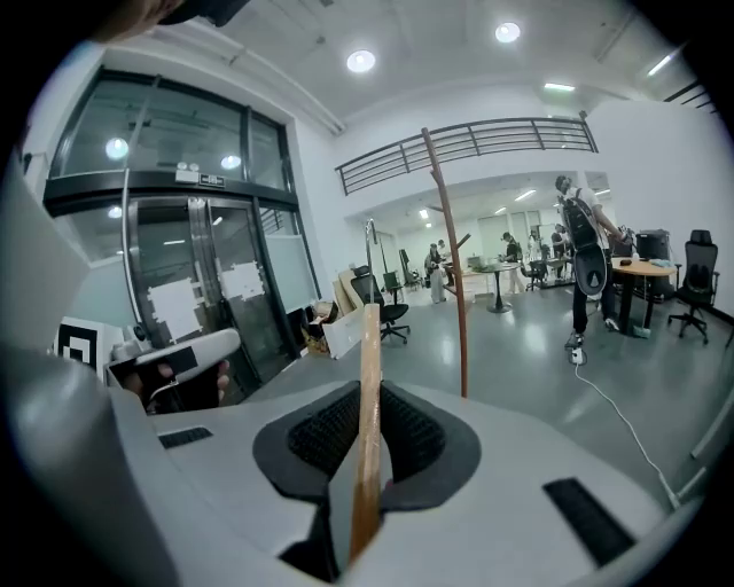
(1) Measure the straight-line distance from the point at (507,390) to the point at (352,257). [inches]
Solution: Looks like 160.2 inches.
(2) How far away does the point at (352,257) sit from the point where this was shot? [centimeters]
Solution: That's 440.5 centimeters.
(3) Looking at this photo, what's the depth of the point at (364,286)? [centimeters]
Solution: Depth: 286.2 centimeters.
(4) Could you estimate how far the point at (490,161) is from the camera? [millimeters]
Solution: Close to 2717 millimeters.
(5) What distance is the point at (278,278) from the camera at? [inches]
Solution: 106.4 inches.
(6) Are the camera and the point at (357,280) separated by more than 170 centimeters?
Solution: yes
